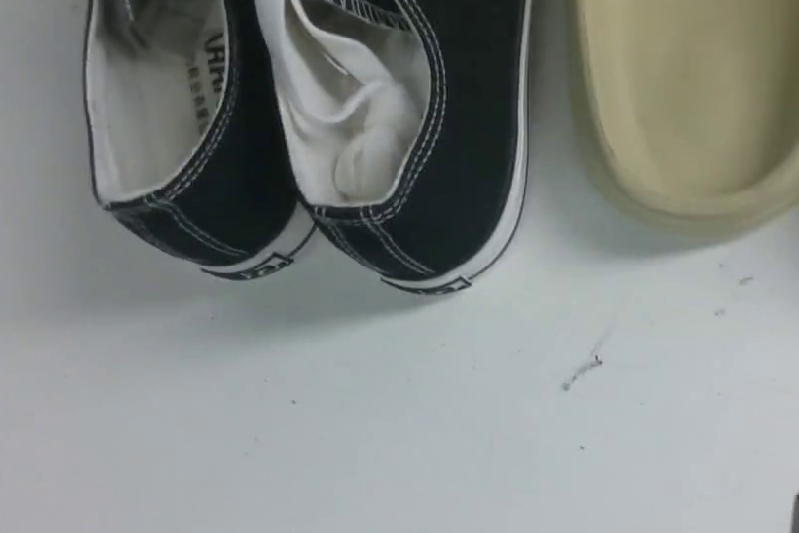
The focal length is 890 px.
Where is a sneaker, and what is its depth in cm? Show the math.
Position in the image: (181, 16)
Edges: (90, 146), (262, 103)
Apparent size = √((262 − 90)² + (146 − 103)²) = 177 px
Physical size ≈ 5.7 cm
Distance from the camera = focal length × physical size ÷ apparent size = 890 × 5.7 ÷ 177 = 28.7 cm
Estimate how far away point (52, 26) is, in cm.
40.0
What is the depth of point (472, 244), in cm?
30.3
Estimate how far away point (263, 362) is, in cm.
35.0
